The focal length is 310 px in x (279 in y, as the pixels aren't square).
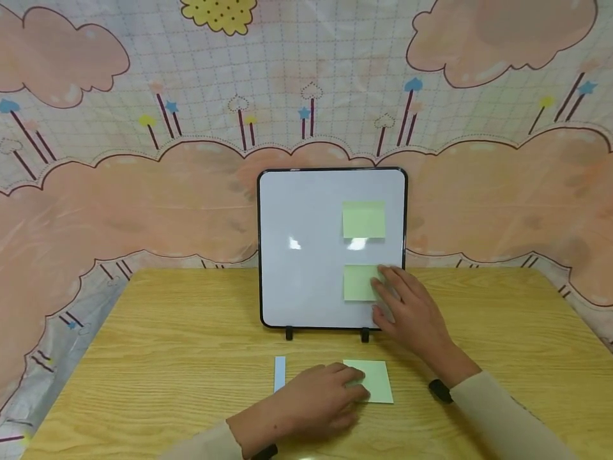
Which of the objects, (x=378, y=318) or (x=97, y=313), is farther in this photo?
(x=97, y=313)

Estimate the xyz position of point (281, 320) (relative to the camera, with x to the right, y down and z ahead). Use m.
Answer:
(-0.051, 0.200, 0.610)

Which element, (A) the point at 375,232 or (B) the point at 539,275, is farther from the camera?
(B) the point at 539,275

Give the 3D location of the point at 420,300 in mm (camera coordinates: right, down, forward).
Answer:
(188, 129, 525)

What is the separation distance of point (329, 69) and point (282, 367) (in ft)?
1.817

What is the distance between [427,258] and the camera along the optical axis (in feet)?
2.470

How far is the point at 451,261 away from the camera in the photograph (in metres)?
0.756

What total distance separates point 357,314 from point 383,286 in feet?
0.296

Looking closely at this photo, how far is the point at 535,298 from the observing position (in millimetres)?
688

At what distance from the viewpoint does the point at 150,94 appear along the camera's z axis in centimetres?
44.1

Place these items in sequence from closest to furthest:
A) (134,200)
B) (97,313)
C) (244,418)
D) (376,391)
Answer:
(244,418)
(376,391)
(134,200)
(97,313)

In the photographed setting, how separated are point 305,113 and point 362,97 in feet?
0.301

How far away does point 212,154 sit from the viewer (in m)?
0.530

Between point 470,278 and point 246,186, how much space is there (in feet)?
1.854

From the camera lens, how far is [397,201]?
22.88 inches

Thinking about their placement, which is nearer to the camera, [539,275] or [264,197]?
[264,197]

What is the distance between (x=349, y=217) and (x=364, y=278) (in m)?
0.134

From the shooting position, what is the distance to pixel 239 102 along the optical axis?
0.473m

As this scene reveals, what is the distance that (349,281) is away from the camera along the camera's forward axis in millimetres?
597

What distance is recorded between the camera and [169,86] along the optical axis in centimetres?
43.4

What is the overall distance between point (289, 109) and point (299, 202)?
0.182 m

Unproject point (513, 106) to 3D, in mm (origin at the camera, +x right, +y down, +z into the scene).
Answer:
(306, -203, 480)

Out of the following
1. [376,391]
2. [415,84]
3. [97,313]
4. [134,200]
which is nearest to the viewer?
[415,84]
